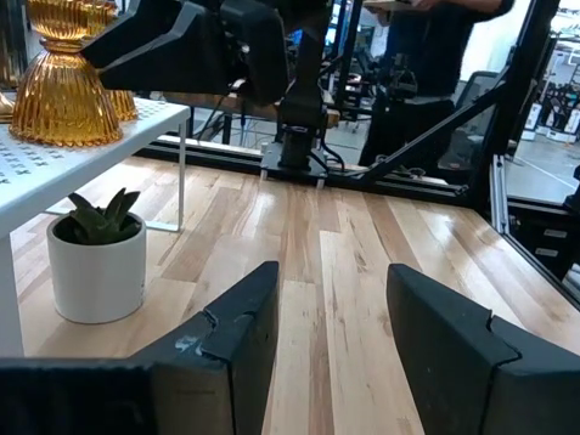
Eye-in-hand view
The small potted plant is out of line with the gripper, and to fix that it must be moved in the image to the right.
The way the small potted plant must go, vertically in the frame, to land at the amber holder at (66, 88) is up.
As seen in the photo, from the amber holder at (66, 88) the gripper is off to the right.
